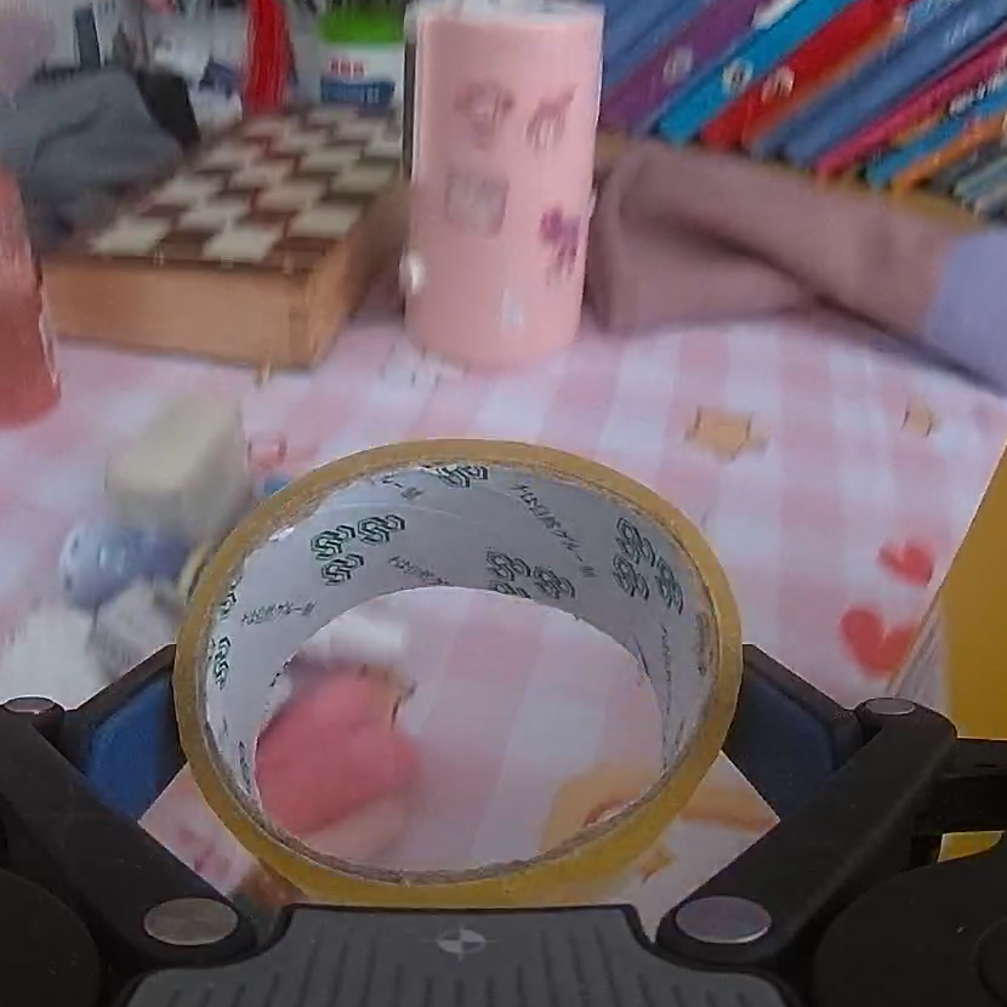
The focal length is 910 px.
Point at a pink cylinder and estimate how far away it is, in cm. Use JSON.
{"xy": [501, 75], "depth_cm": 34.1}
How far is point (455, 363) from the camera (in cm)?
42.2
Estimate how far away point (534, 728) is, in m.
0.263
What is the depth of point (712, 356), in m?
0.436
